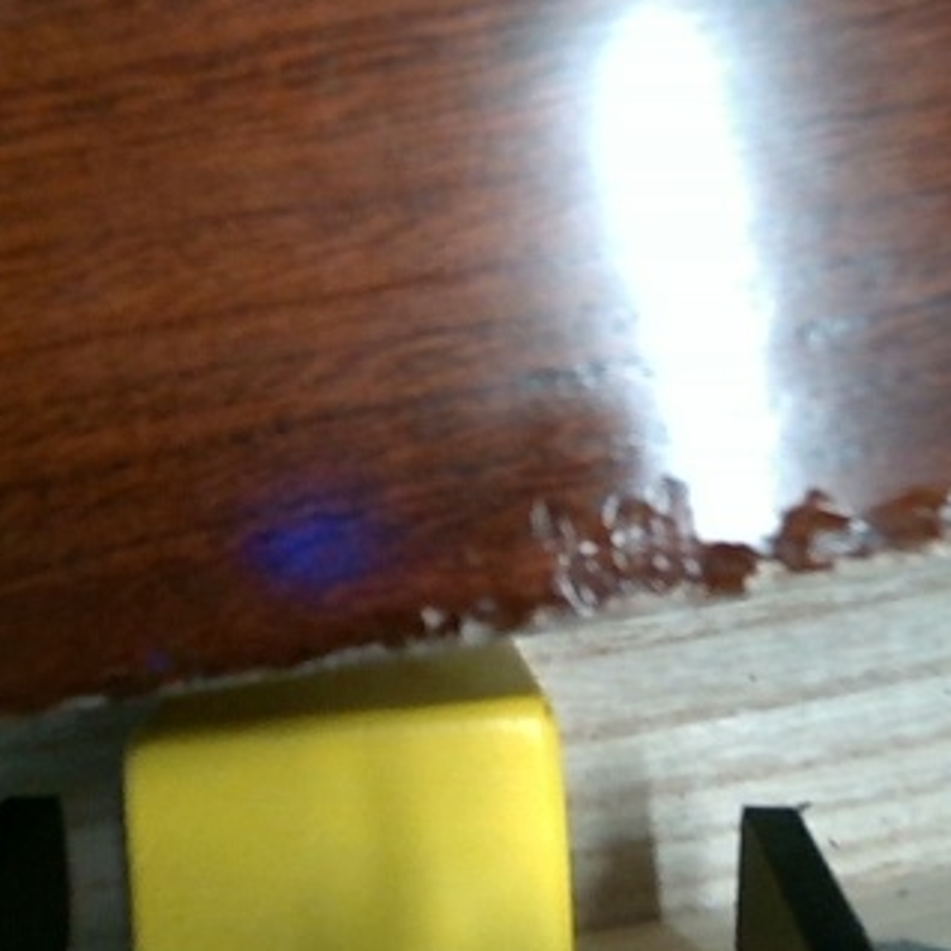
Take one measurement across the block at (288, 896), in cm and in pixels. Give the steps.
Physical size ≈ 4.9 cm
Opposite edges: (134, 905), (567, 882)
Size in the image = √((567 − 134)² + (905 − 882)²) = 434 px
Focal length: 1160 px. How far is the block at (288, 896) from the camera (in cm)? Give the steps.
Distance from the camera = focal length × physical size / size in the image = 1160 × 4.9 / 434 = 13.1 cm
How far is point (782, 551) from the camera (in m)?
0.097
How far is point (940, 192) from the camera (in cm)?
9.9
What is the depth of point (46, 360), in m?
0.092
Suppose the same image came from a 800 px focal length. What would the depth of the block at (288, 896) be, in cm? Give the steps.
Distance from the camera = focal length × physical size / size in the image = 800 × 4.9 / 434 = 9.0 cm
